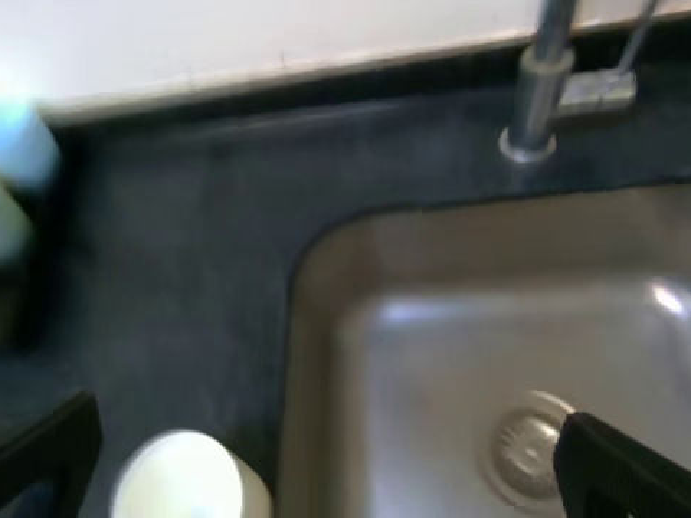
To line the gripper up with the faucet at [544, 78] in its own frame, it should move 15.6 centimetres to the right and 3.0 centimetres up.
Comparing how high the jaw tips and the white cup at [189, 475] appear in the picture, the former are higher.
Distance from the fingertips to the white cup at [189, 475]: 21.0 centimetres.
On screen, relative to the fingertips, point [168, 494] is lower.
